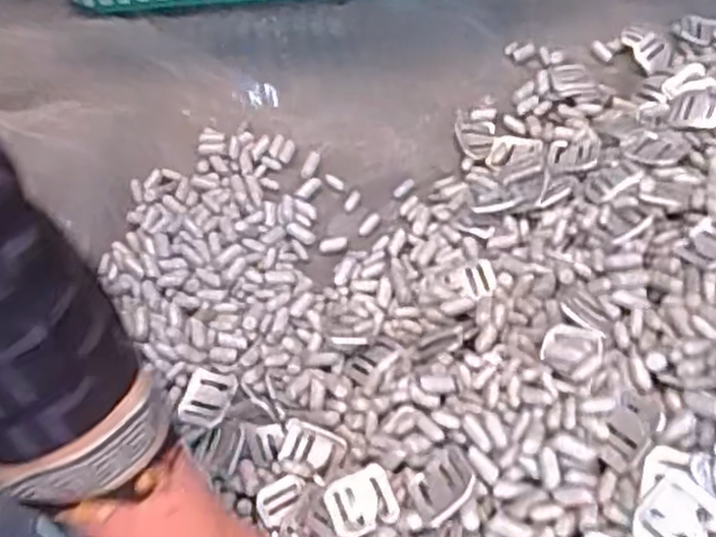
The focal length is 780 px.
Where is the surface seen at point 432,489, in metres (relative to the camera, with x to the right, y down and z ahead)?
(0.037, 0.111, 0.391)

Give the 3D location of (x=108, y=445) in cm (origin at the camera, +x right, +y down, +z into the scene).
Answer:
(-10.3, 7.3, 32.1)

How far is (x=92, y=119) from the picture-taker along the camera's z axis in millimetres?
544

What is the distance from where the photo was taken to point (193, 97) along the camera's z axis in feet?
1.92

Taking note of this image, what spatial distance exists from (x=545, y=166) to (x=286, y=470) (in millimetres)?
250

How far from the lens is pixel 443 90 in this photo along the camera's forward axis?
582 mm

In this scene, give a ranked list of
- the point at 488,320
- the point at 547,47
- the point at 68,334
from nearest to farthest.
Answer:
1. the point at 68,334
2. the point at 488,320
3. the point at 547,47

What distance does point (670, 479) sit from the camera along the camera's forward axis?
33.6 cm

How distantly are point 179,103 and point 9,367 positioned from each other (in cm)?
34.7

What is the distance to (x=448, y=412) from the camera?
403mm

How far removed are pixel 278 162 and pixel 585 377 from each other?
0.909 feet

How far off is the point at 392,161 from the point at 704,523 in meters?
0.32

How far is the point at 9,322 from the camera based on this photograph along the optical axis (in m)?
0.27

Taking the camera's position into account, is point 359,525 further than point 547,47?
No

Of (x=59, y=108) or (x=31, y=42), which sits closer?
(x=59, y=108)

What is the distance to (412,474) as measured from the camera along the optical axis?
0.40m

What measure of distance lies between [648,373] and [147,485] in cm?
23.9

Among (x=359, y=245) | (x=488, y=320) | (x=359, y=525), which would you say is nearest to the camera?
(x=359, y=525)

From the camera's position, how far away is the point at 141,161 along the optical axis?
21.64 inches

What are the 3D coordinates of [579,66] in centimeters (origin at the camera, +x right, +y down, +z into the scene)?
(16.4, -14.9, 57.6)

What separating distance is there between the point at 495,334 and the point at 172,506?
0.19 m

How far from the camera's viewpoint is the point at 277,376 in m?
0.47

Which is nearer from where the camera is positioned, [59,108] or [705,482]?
[705,482]
